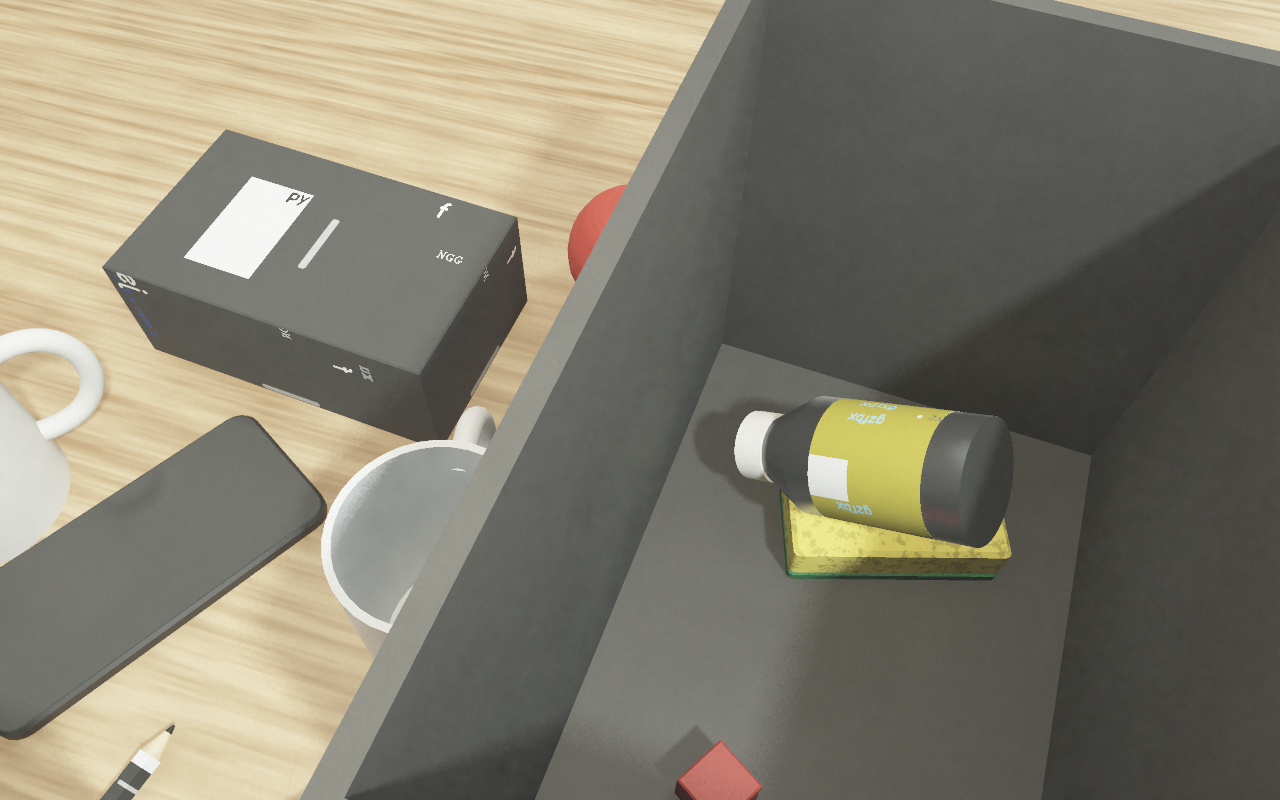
Need to know the nearer one: the box near (326,284) or the block near (718,778).
A) the block
B) the box

A) the block

how far is the bottle near (886,465) from the box near (326,284) in real life
A) 25.6 cm
B) 12.1 cm

A) 25.6 cm

How far apart, point to point, are the block near (718,778) and pixel (944,373)?
A) 21.3 cm
B) 14.6 cm

A) 21.3 cm

Depth-wise, the bottle near (886,465) or pixel (944,373): which comes first?
A) the bottle near (886,465)
B) pixel (944,373)

A) the bottle near (886,465)

Compare the depth of pixel (1004,630) and pixel (1251,158); which is closer to the camera?
A) pixel (1004,630)
B) pixel (1251,158)

B) pixel (1251,158)

